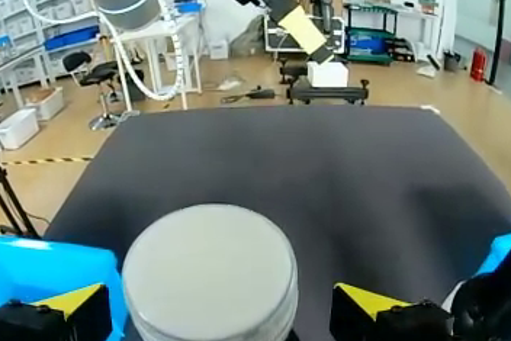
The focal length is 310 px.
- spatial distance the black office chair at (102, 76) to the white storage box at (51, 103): 91.8 centimetres
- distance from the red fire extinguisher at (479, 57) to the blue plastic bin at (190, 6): 361.5 centimetres
